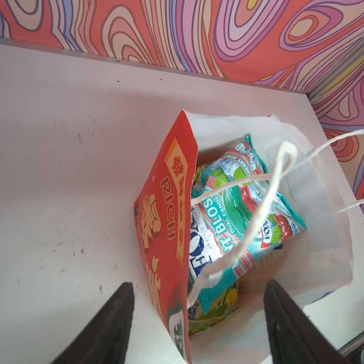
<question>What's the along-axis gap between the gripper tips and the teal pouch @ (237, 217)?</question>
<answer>107 mm</answer>
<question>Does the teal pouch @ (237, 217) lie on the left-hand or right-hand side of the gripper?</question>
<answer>right</answer>
